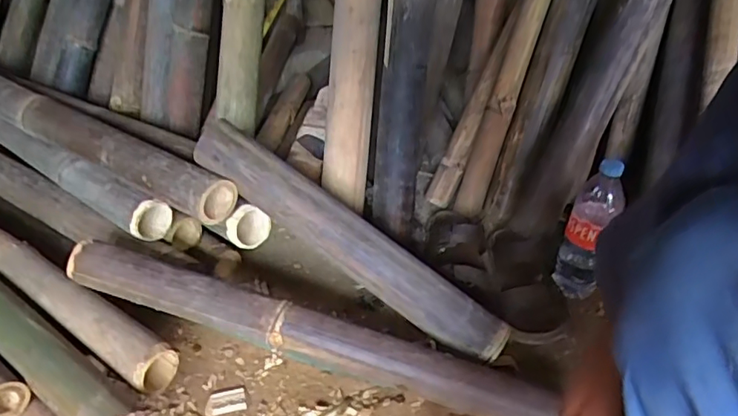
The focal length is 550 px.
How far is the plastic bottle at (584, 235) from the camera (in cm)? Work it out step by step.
Edge pixels: (616, 158), (567, 297)
Actual size ≈ 22.8 cm
Size in the image = √((616 − 567)² + (297 − 158)²) = 147 px
Depth = focal length × actual size / size in the image = 550 × 22.8 / 147 = 85.3 cm
